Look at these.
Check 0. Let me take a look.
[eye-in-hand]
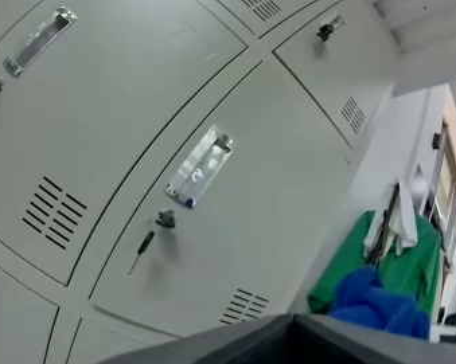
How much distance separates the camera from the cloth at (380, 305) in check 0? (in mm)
Around 83 millimeters.
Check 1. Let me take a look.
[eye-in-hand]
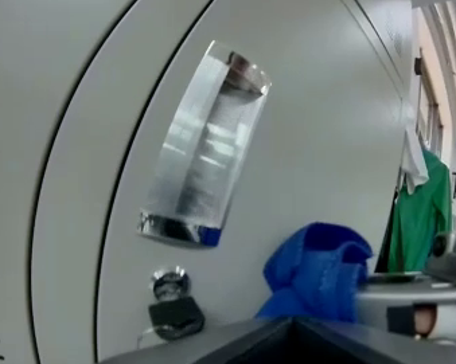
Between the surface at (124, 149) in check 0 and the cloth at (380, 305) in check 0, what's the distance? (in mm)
Close to 294 millimeters.
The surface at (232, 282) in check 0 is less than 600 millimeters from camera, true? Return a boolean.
true
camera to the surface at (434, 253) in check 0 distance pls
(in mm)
Around 600 millimeters.
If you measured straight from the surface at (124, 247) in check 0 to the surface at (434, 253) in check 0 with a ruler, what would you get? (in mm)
Roughly 1169 millimeters in a straight line.
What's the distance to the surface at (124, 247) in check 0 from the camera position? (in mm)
243 millimeters.
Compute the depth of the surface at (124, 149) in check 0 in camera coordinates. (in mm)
251 millimeters from the camera.
